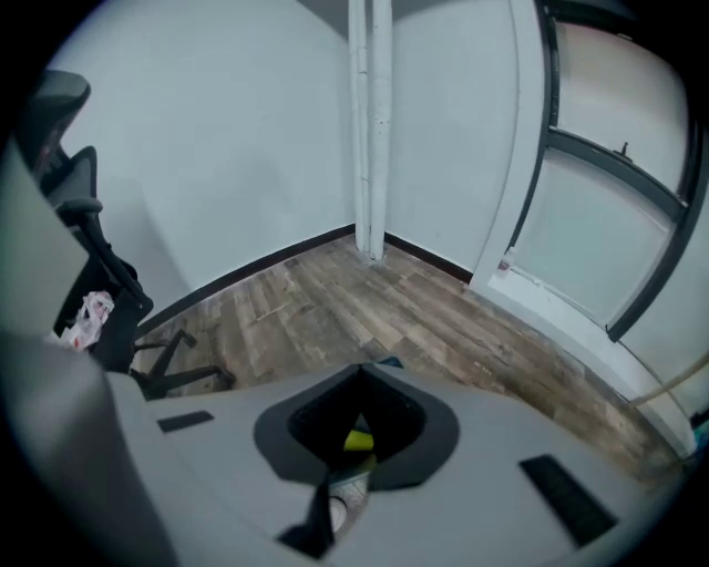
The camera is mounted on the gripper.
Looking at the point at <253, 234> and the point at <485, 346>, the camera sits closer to the point at <485, 346>.
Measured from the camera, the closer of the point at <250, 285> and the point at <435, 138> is the point at <435, 138>.
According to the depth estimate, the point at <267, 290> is 0.94 meters from the camera.
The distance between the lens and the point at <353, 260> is 1.14 meters.
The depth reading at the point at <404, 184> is 0.92 meters.
